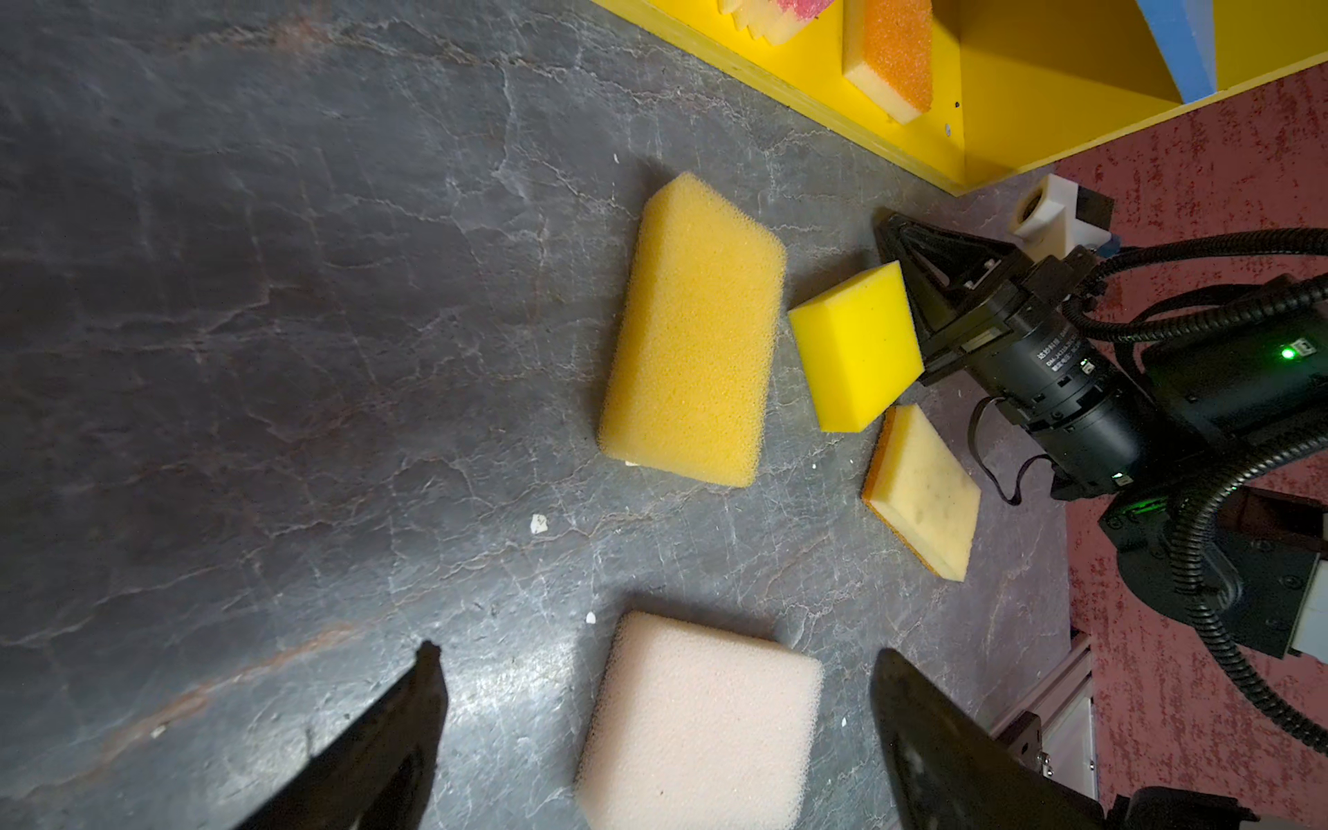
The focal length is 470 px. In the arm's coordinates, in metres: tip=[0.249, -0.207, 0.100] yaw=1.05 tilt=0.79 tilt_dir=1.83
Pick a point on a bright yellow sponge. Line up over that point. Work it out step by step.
Bright yellow sponge: pixel (689, 382)
Going straight down, the gripper lands at: (503, 577)
Gap right in the picture ≈ 0.065 m
Gap up in the picture ≈ 0.068 m
Picture right, in the arm's axes = (cos(yaw), sin(yaw)) = (cos(1.05), sin(1.05)) = (0.498, 0.867)
Picture up, in the arm's axes = (-sin(yaw), cos(yaw)) = (-0.867, 0.498)
Move = gap right · picture right + gap up · picture up = 0.065 · (0.498, 0.867) + 0.068 · (-0.867, 0.498) = (-0.027, 0.090) m
Target = tip + move = (0.249, -0.207) + (-0.027, 0.090) = (0.222, -0.117) m
Distance to move = √((-0.027)² + 0.090²) = 0.094 m
Lined up to begin with (within 0.02 m)? 0.094 ≥ 0.02, so no
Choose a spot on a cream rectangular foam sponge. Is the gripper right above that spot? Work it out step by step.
Cream rectangular foam sponge: pixel (698, 745)
Going straight down, the gripper lands at: (503, 577)
Gap right in the picture ≈ 0.070 m
Gap up in the picture ≈ -0.067 m
Picture right, in the arm's axes = (cos(yaw), sin(yaw)) = (cos(1.05), sin(1.05)) = (0.498, 0.867)
Picture up, in the arm's axes = (-sin(yaw), cos(yaw)) = (-0.867, 0.498)
Move = gap right · picture right + gap up · picture up = 0.070 · (0.498, 0.867) + (-0.067) · (-0.867, 0.498) = (0.093, 0.027) m
Target = tip + move = (0.249, -0.207) + (0.093, 0.027) = (0.342, -0.180) m
Distance to move = √(0.093² + 0.027²) = 0.097 m
Lined up (within 0.02 m)? 0.097 ≥ 0.02, so no
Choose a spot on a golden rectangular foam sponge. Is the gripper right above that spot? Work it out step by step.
Golden rectangular foam sponge: pixel (887, 84)
Going straight down, the gripper lands at: (503, 577)
Gap right in the picture ≈ 0.217 m
Gap up in the picture ≈ 0.248 m
Picture right, in the arm's axes = (cos(yaw), sin(yaw)) = (cos(1.05), sin(1.05)) = (0.498, 0.867)
Picture up, in the arm's axes = (-sin(yaw), cos(yaw)) = (-0.867, 0.498)
Move = gap right · picture right + gap up · picture up = 0.217 · (0.498, 0.867) + 0.248 · (-0.867, 0.498) = (-0.107, 0.312) m
Target = tip + move = (0.249, -0.207) + (-0.107, 0.312) = (0.142, 0.105) m
Distance to move = √((-0.107)² + 0.312²) = 0.330 m
Lined up (within 0.02 m)? 0.330 ≥ 0.02, so no
